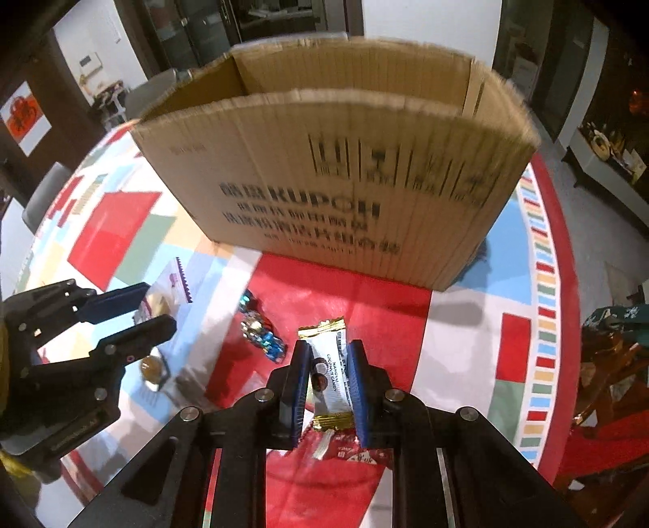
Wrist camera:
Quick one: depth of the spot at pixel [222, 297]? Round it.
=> Depth: 22 centimetres.
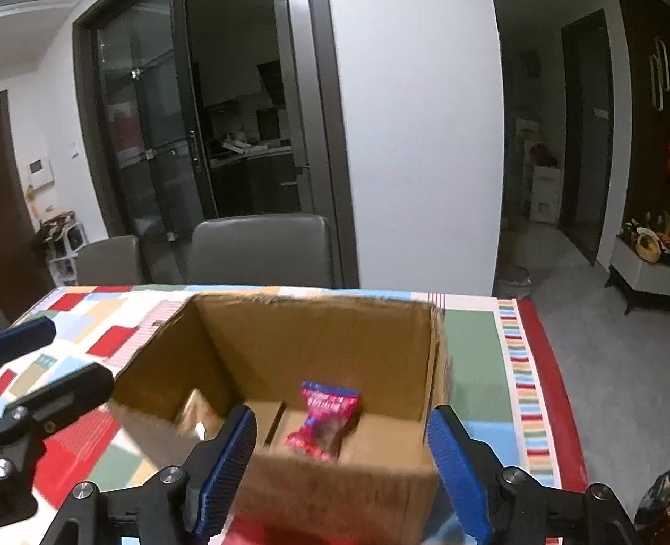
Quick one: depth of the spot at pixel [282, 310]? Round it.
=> Depth: 28 centimetres.
